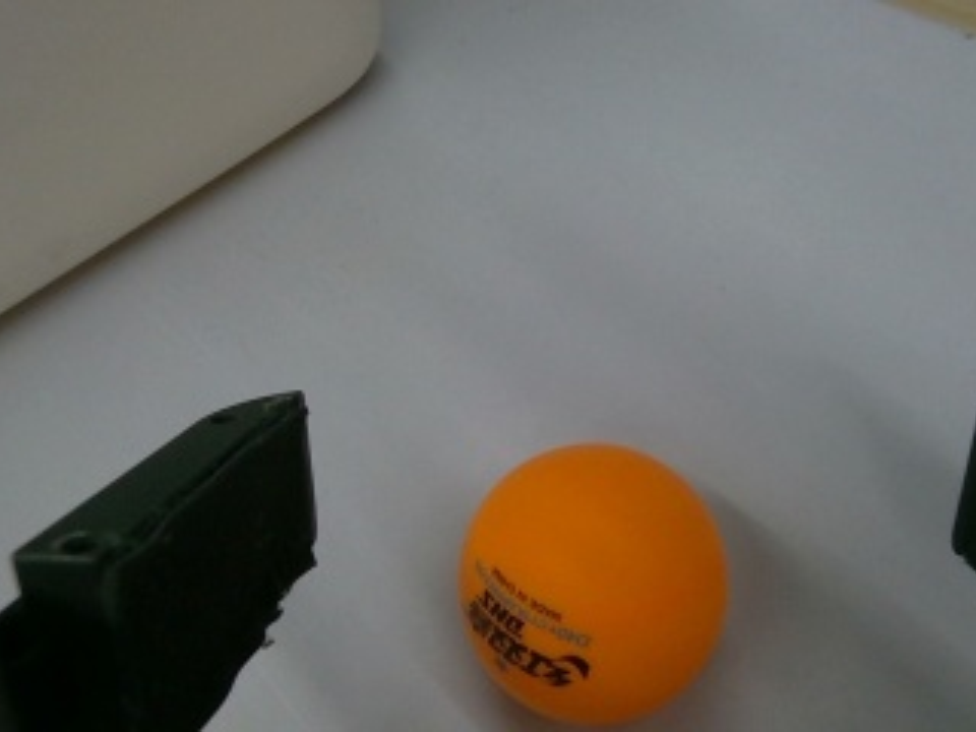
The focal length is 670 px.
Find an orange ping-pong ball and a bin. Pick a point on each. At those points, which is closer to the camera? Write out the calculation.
Orange ping-pong ball: at (596, 581), depth ≈ 8.4 cm
Bin: at (105, 138), depth ≈ 14.3 cm
Comparison: 8.4 < 14.3
Closer: orange ping-pong ball
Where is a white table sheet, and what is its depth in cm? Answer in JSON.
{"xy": [715, 230], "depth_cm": 16.4}
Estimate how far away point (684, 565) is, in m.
0.088
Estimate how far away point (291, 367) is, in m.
0.150
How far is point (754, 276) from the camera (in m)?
0.156
